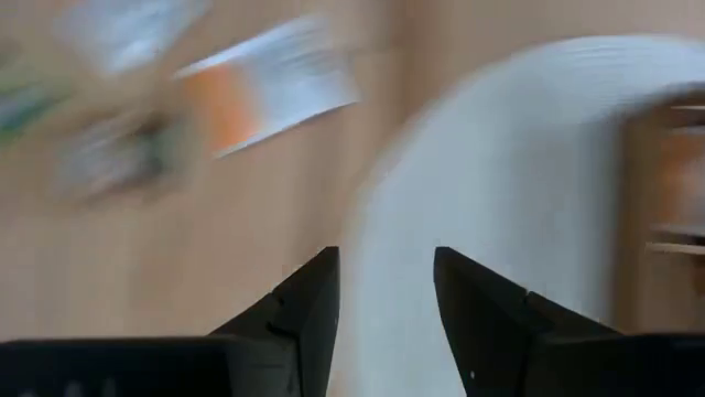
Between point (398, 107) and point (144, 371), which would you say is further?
point (398, 107)

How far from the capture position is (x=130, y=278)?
0.23m

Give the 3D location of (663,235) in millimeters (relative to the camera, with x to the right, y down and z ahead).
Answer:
(157, 18, 184)

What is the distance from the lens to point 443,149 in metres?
0.24

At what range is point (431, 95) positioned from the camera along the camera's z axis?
24.0 cm

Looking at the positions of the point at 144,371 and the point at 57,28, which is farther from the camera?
the point at 57,28

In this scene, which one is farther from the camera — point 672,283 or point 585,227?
point 585,227

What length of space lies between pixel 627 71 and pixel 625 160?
3.08 inches

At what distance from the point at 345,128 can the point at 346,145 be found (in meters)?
0.01

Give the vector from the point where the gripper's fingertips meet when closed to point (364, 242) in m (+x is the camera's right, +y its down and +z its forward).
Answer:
(-0.008, 0.008, 0.122)

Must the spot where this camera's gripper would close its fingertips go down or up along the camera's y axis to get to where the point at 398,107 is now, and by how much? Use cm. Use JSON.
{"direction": "up", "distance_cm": 8.0}

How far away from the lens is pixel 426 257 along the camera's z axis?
23.1 centimetres

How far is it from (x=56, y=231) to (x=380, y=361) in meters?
0.23

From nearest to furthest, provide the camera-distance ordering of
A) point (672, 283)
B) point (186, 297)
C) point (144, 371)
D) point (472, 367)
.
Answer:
point (144, 371), point (472, 367), point (672, 283), point (186, 297)

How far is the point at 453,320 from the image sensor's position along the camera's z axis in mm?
91

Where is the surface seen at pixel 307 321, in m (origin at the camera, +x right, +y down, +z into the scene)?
(-0.009, 0.022, 0.065)

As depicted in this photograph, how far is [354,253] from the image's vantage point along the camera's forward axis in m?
0.23

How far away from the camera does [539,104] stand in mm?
239

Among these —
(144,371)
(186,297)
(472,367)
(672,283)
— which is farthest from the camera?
(186,297)

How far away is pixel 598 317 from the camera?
0.22 meters

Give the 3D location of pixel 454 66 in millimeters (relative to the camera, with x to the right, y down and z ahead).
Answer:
(64, -90, 242)

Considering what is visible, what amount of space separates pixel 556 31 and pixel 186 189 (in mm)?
271

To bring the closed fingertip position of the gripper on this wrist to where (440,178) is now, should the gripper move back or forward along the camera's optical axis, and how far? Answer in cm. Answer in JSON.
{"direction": "forward", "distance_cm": 12.6}

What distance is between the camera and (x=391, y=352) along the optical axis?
0.741 feet

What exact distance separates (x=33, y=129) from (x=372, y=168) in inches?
8.97

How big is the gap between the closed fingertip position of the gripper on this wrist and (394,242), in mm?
123

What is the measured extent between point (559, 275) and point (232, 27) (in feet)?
0.89
